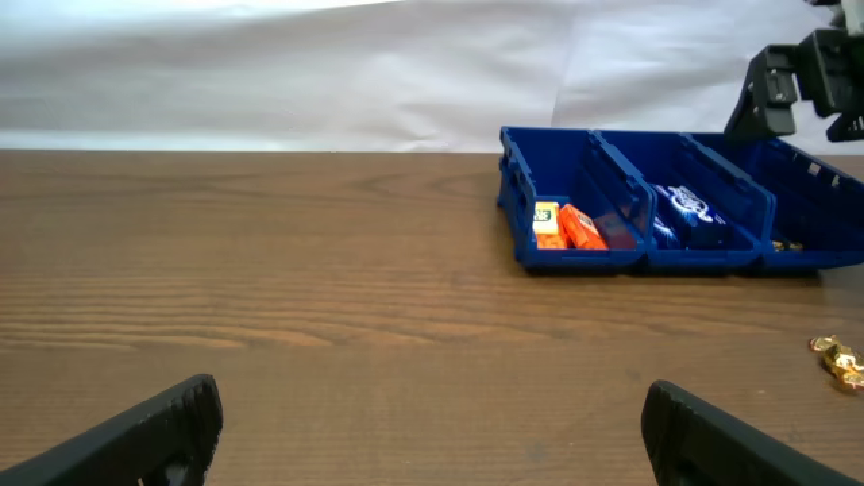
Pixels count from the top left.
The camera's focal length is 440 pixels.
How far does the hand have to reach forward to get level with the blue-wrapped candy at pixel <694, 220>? About 29.5 centimeters along the axis.
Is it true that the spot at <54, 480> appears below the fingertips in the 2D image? Yes.
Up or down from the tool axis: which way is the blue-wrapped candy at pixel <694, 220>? Shift down.
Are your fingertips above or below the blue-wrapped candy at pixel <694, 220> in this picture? In the picture, the fingertips are below the blue-wrapped candy at pixel <694, 220>.
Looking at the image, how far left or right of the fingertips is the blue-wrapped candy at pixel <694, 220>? Approximately 22.0 centimeters right.
